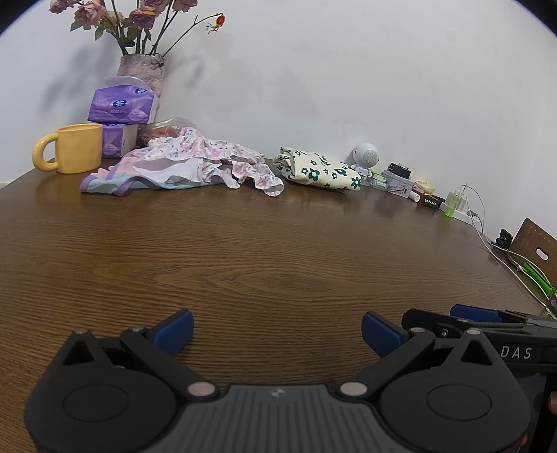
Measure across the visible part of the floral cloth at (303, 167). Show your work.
Actual size ≈ 20.7 cm
Edge pixels: (273, 161), (361, 179)
Size in the image = √((361 - 273)² + (179 - 161)²) = 90 px
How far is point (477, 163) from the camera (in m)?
0.90
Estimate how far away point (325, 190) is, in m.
0.55
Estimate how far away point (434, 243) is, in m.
0.46
